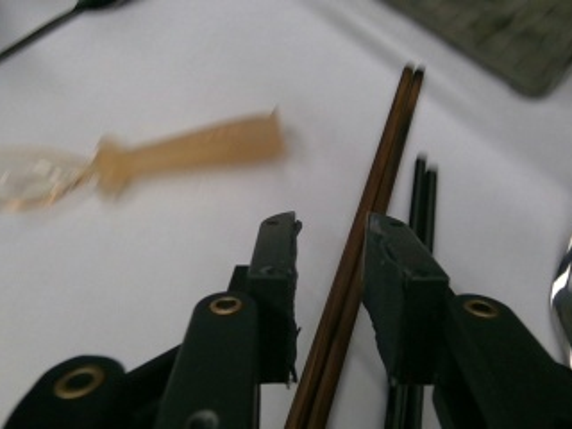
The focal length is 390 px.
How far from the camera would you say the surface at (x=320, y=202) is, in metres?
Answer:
0.157 metres.
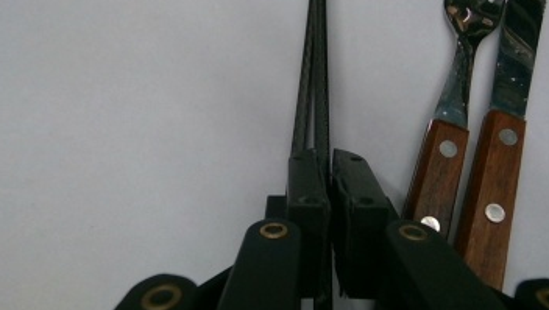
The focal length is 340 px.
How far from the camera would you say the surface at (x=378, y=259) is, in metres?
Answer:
0.072 metres.
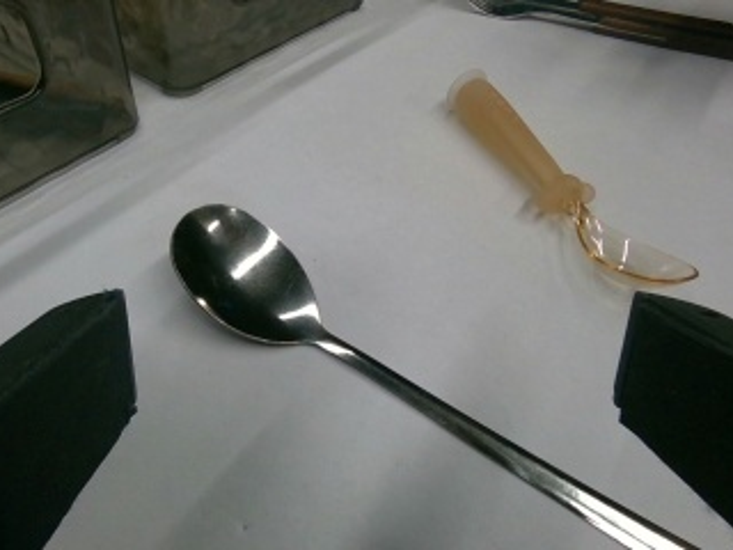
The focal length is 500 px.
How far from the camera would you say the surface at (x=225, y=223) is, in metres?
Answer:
0.148 metres.
